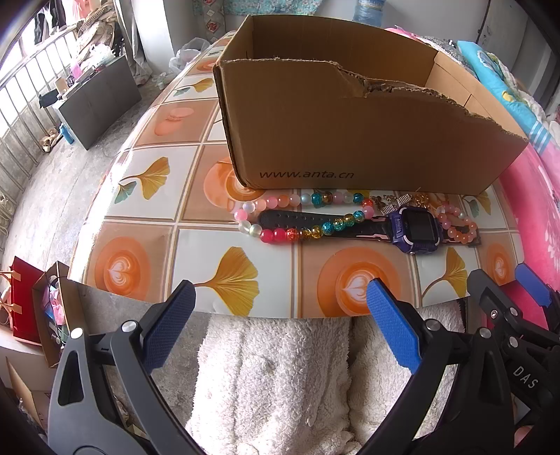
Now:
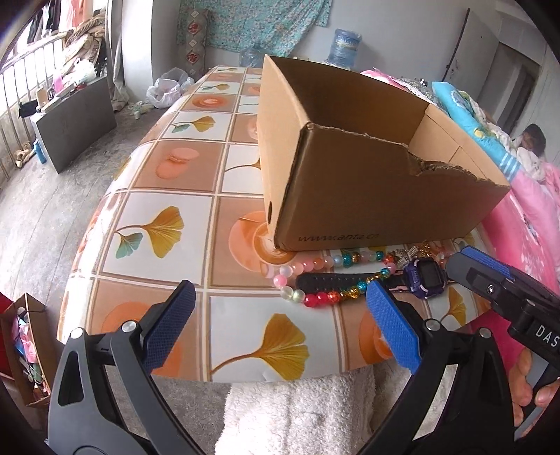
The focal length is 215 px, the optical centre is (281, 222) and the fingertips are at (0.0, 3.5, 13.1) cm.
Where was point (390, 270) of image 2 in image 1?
[365, 214]
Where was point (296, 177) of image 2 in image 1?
[228, 112]
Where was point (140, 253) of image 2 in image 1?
[132, 197]
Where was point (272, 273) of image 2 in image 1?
[237, 209]
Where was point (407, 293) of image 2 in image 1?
[388, 244]
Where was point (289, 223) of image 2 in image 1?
[242, 158]
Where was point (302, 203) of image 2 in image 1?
[244, 137]
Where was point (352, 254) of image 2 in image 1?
[323, 193]
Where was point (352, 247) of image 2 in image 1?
[328, 187]
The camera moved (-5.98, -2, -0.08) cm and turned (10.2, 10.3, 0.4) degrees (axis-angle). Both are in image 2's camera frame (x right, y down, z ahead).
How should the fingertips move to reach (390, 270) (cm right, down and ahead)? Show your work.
In image 1: (365, 214)
Lens distortion: too large to triangulate
Depth by eye ≈ 17.1 cm
Right of the camera ≈ 9.8 cm
Down from the camera ≈ 4.3 cm
Offset = (right, down, depth) - fingertips = (9.8, 4.3, 17.1) - (0.0, 3.5, 13.1) = (9.8, 0.8, 4.0) cm
Is that point where the fingertips would close? no
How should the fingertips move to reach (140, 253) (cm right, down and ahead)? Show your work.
In image 1: (132, 197)
Lens distortion: too large to triangulate
Depth by eye ≈ 14.9 cm
Right of the camera ≈ -11.7 cm
Down from the camera ≈ 2.5 cm
Offset = (right, down, depth) - fingertips = (-11.7, 2.5, 14.9) - (0.0, 3.5, 13.1) = (-11.7, -1.0, 1.8) cm
Is that point where the fingertips would close? no
